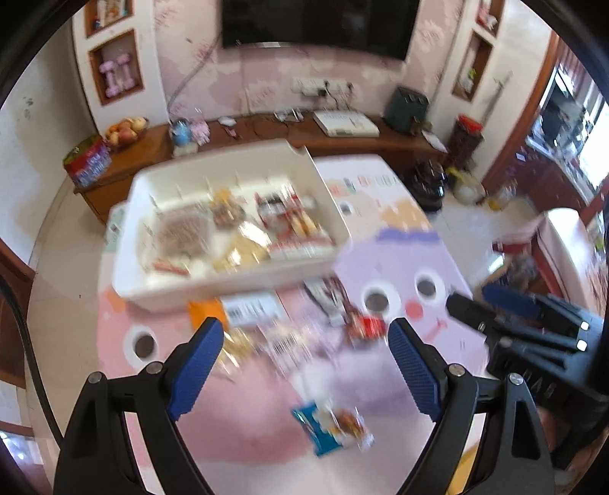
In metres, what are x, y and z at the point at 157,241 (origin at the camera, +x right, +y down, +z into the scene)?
(-0.215, -0.025, 0.297)

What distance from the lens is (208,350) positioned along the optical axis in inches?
3.83

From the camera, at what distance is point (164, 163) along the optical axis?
903 millimetres

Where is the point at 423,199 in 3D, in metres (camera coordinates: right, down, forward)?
(0.723, -0.349, 1.235)

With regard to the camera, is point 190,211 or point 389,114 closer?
point 190,211

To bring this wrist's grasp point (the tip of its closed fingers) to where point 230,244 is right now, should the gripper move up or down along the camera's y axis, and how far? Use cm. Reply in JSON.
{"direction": "up", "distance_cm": 5.4}

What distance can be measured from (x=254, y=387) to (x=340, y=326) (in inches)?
5.66

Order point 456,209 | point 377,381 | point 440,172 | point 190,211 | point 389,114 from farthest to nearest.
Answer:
point 456,209 → point 389,114 → point 440,172 → point 190,211 → point 377,381

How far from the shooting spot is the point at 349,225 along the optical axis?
1.338 ft

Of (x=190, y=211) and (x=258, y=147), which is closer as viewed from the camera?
(x=190, y=211)

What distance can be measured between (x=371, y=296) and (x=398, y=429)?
0.676 feet

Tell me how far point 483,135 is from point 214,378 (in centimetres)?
213.7

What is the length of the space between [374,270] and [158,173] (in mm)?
412

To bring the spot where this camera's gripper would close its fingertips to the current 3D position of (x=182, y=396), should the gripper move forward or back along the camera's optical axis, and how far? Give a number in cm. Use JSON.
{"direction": "back", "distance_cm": 6.2}

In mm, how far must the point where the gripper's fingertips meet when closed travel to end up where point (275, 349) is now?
142

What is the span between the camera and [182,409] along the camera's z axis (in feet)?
0.21

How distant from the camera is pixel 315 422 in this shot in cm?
22.8

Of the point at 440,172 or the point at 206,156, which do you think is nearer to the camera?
the point at 206,156

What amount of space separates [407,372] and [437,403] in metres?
0.03

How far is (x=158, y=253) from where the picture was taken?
0.30m

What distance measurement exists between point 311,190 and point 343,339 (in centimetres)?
23.9

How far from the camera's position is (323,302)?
1.036ft

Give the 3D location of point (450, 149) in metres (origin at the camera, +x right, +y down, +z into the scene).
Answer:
(1.091, -0.806, 1.339)

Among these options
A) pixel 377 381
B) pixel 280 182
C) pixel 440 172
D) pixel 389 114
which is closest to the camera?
pixel 377 381

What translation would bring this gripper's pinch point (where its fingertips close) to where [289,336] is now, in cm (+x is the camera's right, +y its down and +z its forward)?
(-1.6, 5.6, 13.1)

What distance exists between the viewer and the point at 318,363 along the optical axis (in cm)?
28.4

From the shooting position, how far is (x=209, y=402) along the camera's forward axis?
24.3cm
